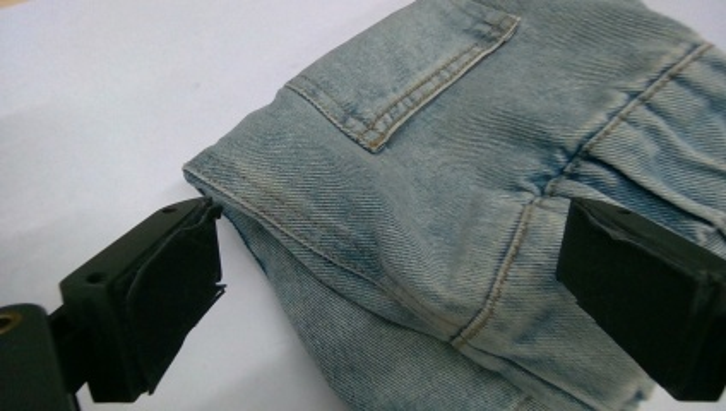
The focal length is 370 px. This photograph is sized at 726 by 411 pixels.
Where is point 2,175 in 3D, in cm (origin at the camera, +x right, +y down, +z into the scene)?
(-16.4, -1.4, 16.8)

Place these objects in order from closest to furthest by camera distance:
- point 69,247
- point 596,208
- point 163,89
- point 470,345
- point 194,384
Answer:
point 596,208 < point 470,345 < point 194,384 < point 69,247 < point 163,89

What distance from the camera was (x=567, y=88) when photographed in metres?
0.137

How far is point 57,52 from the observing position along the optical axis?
0.202 meters

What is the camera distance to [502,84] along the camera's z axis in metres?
0.151

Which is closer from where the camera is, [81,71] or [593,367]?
[593,367]

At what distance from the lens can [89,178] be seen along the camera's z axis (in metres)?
0.169

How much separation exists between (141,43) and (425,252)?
20.4 cm

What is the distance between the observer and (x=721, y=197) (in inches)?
4.50

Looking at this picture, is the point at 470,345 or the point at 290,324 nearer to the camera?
the point at 470,345

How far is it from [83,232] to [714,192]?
0.234 metres

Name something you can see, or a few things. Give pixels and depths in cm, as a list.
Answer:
- denim [446,172]: 13.7 cm

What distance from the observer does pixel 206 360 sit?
0.453 ft

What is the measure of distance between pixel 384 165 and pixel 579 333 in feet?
0.260

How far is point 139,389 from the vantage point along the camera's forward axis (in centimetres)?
6.5

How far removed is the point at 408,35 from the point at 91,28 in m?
0.183

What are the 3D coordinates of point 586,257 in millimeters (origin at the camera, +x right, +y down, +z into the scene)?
(48, 11, 79)

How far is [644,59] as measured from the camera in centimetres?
12.8
